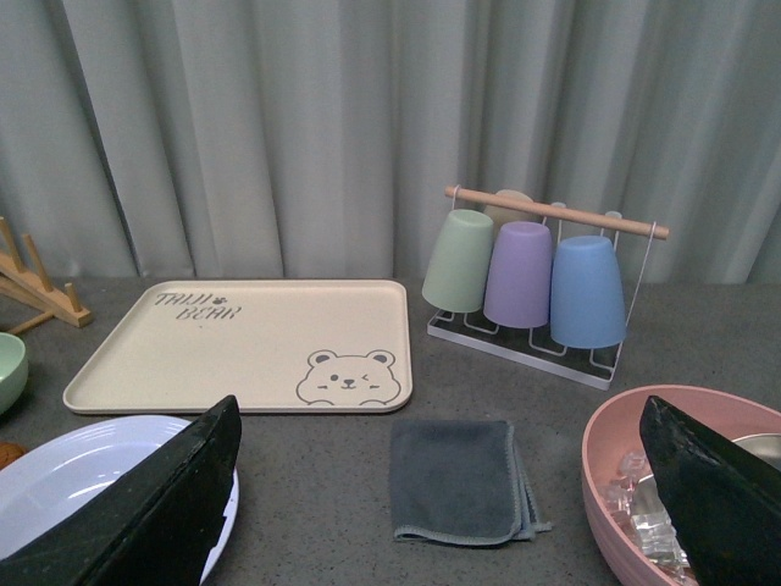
- the plate at <55, 479> or the pink bowl at <611, 434> nearest fingertips: pink bowl
- TCP aim correction toward the grey cloth at <459, 485> (centimeters; use signs: + is right and up): 5.1, -28.6
- sensor-to-grey cloth at <459, 485> distance (centimeters): 42.7
